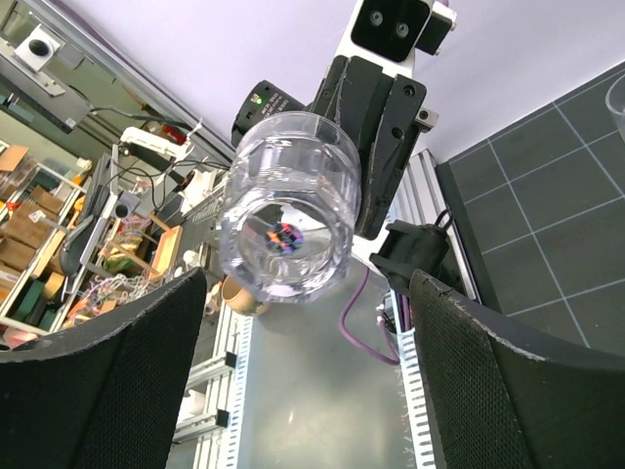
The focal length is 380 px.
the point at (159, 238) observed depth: 395 cm
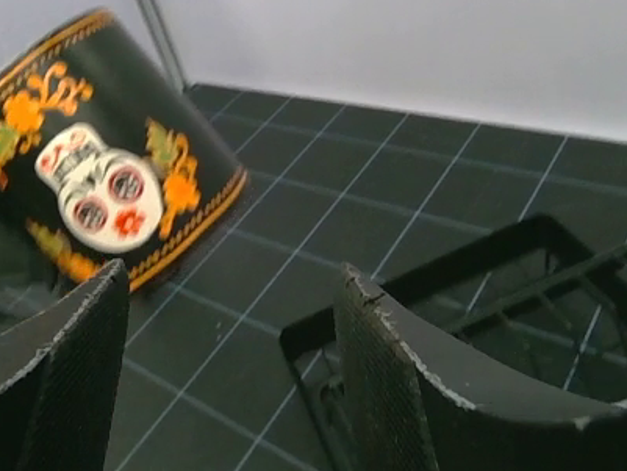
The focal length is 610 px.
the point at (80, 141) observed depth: 25 cm
